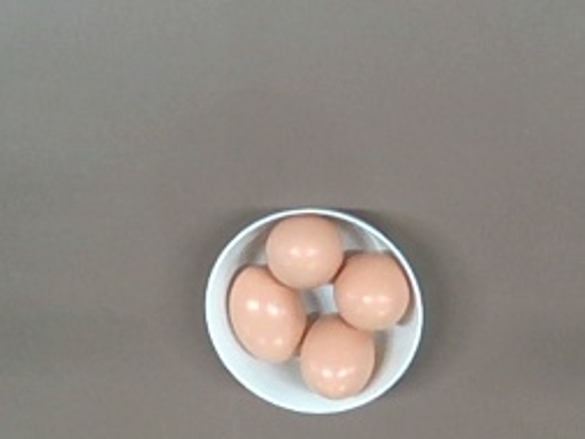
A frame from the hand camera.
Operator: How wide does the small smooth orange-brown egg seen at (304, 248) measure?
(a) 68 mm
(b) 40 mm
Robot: (b)
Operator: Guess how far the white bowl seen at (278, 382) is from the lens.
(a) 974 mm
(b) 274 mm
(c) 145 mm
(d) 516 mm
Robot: (d)
